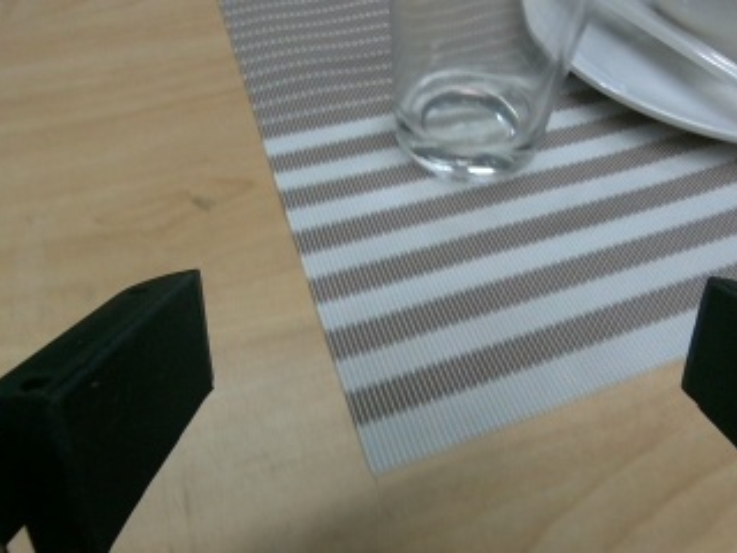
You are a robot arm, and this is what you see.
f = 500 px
Input: What's the z-distance of pixel column 233, row 247 from the camera in inches?
Output: 7.6 inches.
Input: How far away from the viewer does pixel column 282, row 316 sit in inches?
Output: 6.9 inches.
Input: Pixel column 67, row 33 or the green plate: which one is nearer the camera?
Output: No green plate in this image.
Input: Is there a plate in view?
Output: Yes.
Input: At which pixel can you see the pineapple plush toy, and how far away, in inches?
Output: No pineapple plush toy in this image.
